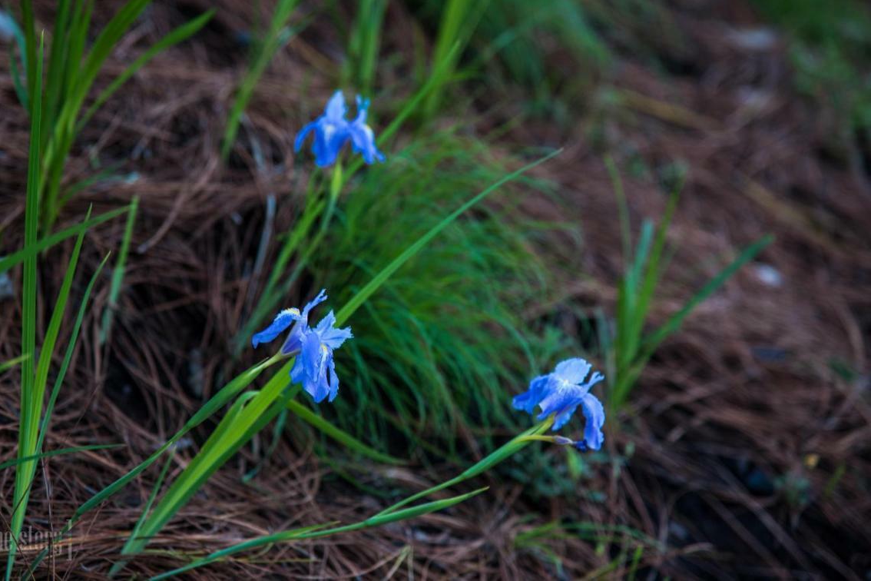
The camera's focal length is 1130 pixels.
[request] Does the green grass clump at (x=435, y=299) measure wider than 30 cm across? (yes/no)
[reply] no
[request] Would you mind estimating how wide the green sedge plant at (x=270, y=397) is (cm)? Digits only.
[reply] 11.5
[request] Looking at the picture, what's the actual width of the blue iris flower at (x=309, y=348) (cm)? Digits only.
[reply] 5.4
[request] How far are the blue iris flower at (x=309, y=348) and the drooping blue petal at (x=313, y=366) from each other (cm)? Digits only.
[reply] 1.0
